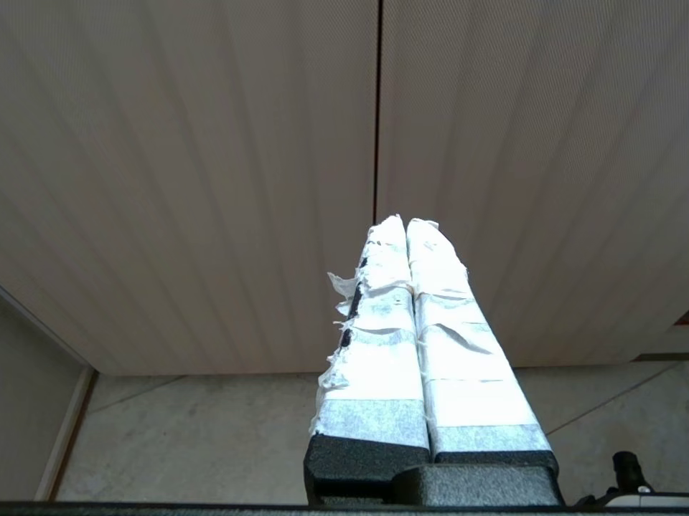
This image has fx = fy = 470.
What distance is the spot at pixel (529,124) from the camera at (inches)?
13.9

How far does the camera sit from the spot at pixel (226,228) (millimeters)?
452

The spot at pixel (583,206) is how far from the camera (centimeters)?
42.8

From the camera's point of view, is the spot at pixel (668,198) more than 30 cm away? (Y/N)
Y

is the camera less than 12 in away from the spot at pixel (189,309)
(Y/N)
N

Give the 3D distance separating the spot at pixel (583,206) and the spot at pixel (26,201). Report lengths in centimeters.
50.7

